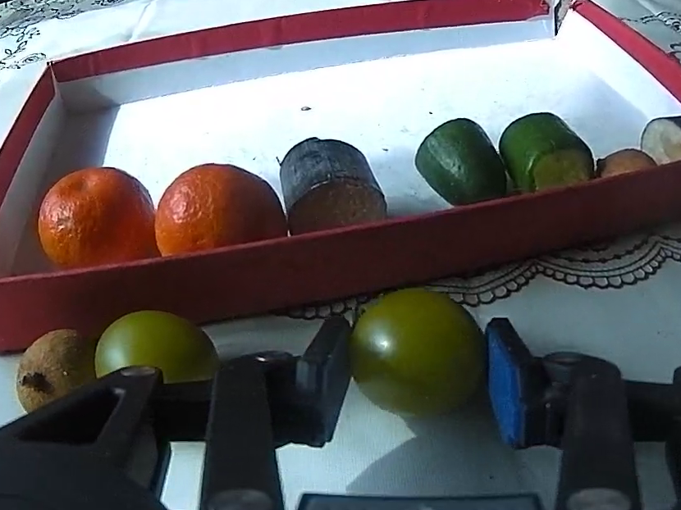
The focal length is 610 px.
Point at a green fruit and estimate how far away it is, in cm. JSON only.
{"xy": [417, 344], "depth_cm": 15.1}
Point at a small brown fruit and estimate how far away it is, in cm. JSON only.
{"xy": [57, 363], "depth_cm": 14.4}
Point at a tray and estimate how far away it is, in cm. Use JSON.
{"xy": [376, 75], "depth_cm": 33.7}
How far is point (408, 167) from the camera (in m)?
0.265
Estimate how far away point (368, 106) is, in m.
0.310
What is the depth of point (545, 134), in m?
0.230
